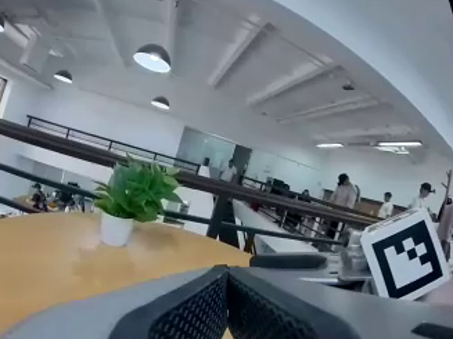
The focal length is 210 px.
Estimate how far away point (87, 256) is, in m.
0.464
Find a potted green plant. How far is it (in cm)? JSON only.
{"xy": [132, 202], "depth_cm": 57.3}
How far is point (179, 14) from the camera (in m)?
3.613
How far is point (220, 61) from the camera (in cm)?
514.8
